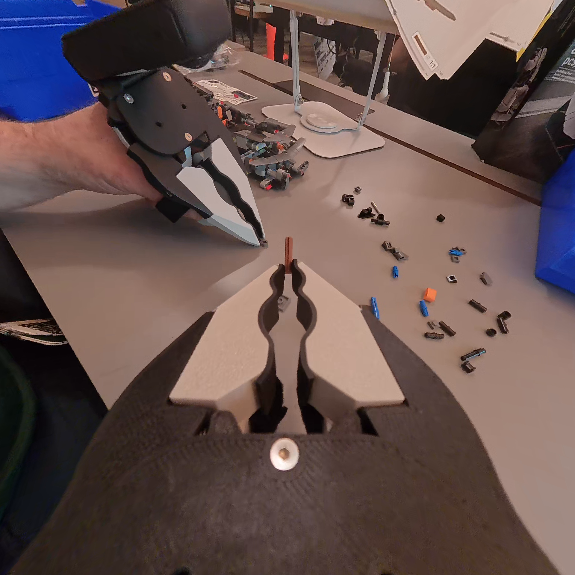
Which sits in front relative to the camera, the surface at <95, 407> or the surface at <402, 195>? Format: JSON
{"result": "surface at <95, 407>"}
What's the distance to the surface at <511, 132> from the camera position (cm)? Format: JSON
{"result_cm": 41.5}
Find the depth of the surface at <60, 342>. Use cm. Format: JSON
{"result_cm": 21.4}
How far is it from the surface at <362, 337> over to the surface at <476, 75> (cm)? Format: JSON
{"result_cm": 124.5}
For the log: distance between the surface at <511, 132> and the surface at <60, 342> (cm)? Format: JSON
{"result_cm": 69.6}
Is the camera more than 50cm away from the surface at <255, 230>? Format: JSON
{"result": false}
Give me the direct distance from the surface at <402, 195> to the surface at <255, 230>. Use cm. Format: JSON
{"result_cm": 24.2}
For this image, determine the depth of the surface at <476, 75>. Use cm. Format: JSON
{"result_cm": 84.2}
